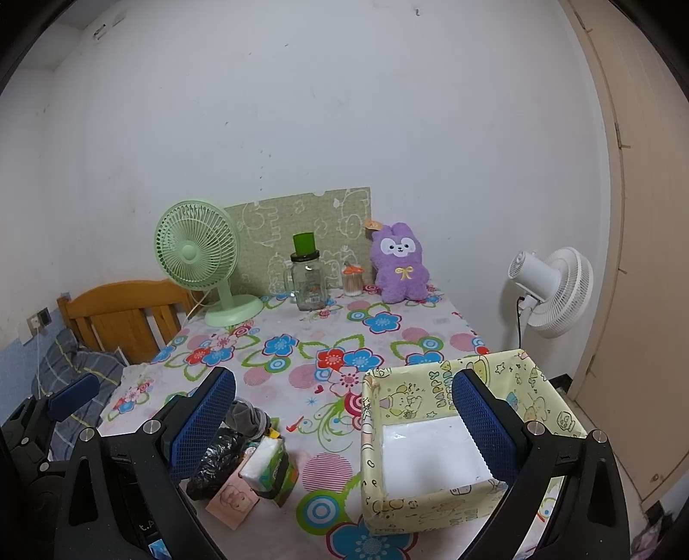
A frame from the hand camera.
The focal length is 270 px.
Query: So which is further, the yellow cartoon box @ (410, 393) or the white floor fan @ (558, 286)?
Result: The farther one is the white floor fan.
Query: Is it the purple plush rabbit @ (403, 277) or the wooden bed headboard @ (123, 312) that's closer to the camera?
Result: It looks like the purple plush rabbit is nearer.
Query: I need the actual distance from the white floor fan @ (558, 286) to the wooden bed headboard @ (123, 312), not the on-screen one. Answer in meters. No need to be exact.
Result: The distance is about 1.51 m.
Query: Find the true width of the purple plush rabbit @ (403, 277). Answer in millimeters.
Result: About 120 mm, judging by the image.
